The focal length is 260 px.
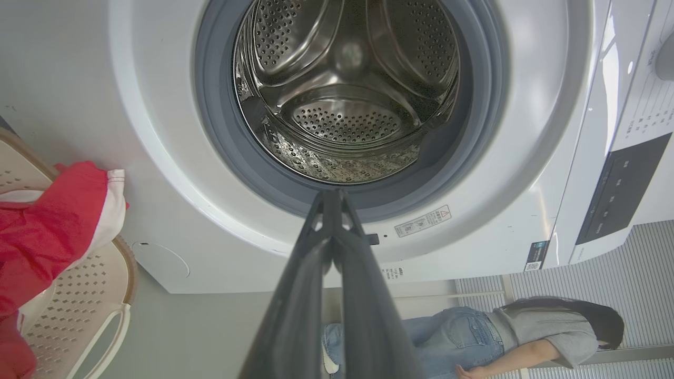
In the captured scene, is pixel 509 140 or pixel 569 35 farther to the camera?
pixel 509 140

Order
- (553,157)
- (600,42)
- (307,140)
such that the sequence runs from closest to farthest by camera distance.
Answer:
(600,42), (553,157), (307,140)

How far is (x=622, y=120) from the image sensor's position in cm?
26.1

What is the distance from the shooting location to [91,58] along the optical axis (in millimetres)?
268

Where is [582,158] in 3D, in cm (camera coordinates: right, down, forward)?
(28.2, -2.8, 28.6)

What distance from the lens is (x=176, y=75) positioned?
0.29 metres

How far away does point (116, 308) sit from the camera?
342 millimetres

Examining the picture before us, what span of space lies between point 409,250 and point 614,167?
0.27 meters

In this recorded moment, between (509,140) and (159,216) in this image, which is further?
(159,216)

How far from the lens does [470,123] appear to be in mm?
288

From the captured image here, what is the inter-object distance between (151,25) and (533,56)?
0.39 metres

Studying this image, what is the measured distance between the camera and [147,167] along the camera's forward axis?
1.135 feet

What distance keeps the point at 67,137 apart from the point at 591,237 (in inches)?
28.95

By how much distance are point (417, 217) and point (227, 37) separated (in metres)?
0.33

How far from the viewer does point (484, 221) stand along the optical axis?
1.142 feet

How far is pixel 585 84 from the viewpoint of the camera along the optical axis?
0.796 ft

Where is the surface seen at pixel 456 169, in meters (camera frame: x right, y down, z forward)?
(0.152, -0.016, 0.324)

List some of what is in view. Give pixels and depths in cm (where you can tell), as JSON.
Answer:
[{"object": "person", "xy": [526, 332]}, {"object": "bare steel drum", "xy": [343, 95], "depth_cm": 67.0}]
